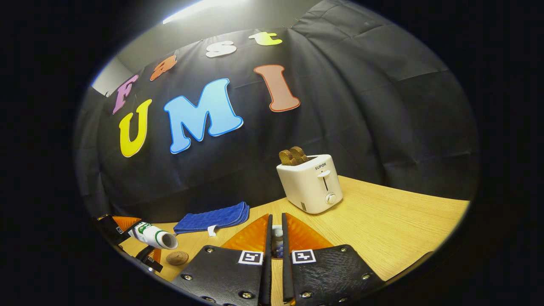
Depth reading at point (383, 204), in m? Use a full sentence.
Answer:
Point (383, 204) is at a depth of 0.217 m.
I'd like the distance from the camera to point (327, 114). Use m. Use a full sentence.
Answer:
From where the picture was taken, point (327, 114) is about 0.593 m away.
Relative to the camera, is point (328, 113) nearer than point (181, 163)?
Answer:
no
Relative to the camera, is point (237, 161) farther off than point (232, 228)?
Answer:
yes
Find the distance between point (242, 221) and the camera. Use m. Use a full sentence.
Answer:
Looking through the camera, point (242, 221) is about 0.396 m away.
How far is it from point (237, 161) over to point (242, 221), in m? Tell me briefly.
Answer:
Straight-line distance, point (237, 161) to point (242, 221): 0.264 m.
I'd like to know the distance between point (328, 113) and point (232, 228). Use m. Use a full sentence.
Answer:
Taking depth into account, point (328, 113) and point (232, 228) are 0.681 m apart.
